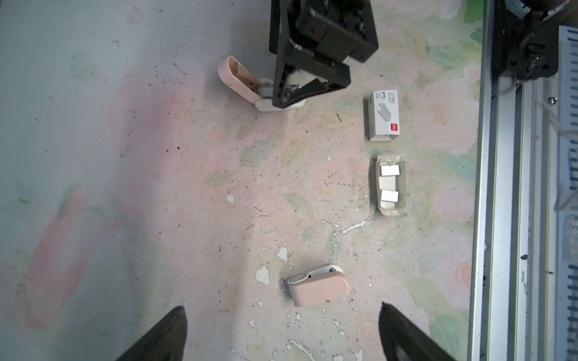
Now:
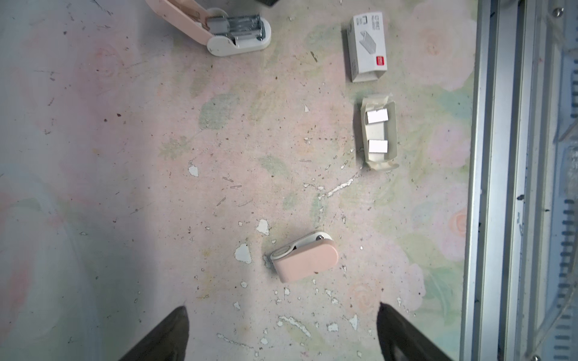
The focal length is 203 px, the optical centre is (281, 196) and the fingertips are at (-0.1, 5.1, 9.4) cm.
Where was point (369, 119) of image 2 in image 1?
[382, 172]
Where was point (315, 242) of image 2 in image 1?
[328, 273]
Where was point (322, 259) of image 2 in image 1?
[334, 289]
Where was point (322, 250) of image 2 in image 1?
[334, 280]
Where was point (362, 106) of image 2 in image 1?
[377, 161]
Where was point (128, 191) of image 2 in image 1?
[175, 209]
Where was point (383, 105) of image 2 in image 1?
[395, 162]
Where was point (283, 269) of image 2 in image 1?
[298, 293]
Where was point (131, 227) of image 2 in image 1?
[172, 239]
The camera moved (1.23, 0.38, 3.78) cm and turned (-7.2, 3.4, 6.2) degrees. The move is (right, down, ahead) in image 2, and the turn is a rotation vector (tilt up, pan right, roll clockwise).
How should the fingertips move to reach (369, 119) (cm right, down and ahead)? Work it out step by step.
Match in image 1: (382, 172)
Lens distortion: small, but non-square pixels can throw off triangulation
Depth by eye ~ 21.7 cm
Right of the camera ~ 9.4 cm
Down from the camera ~ -7.7 cm
Offset = (right, down, depth) - fingertips = (9.4, -7.7, 21.7) - (-0.1, 5.1, 9.4) = (9.5, -12.8, 12.3) cm
If I closed now, would that point be between the fingertips? no
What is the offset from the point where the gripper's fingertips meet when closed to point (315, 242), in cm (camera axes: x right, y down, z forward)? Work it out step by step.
Match in image 1: (328, 273)
Lens distortion: small
With the camera's turn undone = (328, 273) rotated by (7.2, -3.4, -6.2) degrees = (320, 240)
Shift in x = 320 - 315 = 5 px, too small to triangulate
Depth by eye ~ 19.8 cm
Right of the camera ~ 3.3 cm
Down from the camera ~ 4.2 cm
Offset = (right, down, depth) - fingertips = (3.3, 4.2, 19.8) - (-0.1, 5.1, 9.4) = (3.4, -0.9, 10.4) cm
If I closed now, would that point be between the fingertips? no
